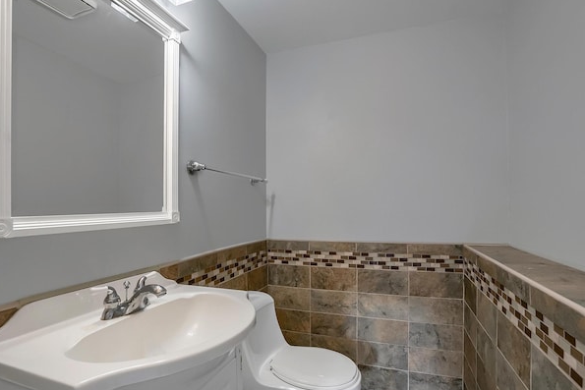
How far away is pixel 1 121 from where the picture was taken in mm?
716

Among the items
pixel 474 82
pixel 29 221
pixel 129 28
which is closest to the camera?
pixel 29 221

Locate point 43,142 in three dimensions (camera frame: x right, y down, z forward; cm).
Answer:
(-71, -15, 83)

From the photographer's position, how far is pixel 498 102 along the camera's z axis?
1.72 meters

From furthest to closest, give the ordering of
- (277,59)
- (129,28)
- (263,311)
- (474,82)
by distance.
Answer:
(277,59), (474,82), (263,311), (129,28)

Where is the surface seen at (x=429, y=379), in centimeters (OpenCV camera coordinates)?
(81, 109, 173)

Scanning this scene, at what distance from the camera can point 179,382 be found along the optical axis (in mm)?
716

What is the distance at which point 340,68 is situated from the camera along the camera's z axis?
6.53ft

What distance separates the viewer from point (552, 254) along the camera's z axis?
1206 mm

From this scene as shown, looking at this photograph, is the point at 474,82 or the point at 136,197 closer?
the point at 136,197

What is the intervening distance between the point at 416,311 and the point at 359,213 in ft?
2.22

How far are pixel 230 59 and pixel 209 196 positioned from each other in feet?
2.72

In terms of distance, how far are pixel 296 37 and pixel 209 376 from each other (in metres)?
1.95

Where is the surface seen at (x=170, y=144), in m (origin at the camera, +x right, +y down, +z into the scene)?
(-0.51, -0.21, 1.23)

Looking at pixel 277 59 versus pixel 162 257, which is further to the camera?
pixel 277 59

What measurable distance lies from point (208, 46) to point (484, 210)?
5.83 ft

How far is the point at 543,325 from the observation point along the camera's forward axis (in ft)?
2.75

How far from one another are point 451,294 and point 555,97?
1.12 m

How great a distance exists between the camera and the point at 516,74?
1.58 m

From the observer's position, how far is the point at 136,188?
3.66ft

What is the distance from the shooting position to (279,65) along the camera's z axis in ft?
6.99

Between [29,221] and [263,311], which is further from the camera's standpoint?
[263,311]

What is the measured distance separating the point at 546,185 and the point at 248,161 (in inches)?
59.1
